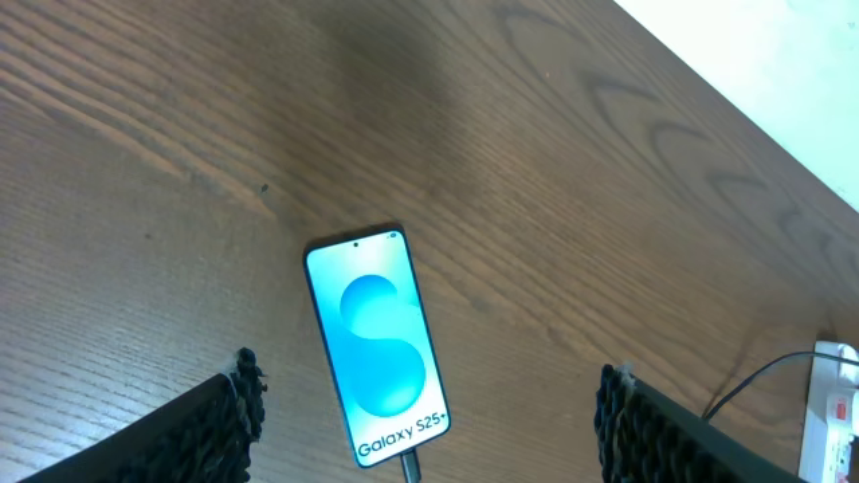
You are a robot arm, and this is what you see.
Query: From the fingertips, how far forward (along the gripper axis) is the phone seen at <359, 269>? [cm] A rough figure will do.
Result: 19 cm.
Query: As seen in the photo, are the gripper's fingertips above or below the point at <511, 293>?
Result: The gripper's fingertips appear below the point at <511, 293> in the photo.
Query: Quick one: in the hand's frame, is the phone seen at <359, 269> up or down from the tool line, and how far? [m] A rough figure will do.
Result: It's 0.08 m down in the gripper's frame.
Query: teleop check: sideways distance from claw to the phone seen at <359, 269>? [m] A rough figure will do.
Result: 0.05 m to the left, roughly.
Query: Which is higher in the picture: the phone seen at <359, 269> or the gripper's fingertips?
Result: The phone seen at <359, 269> is higher in the picture.
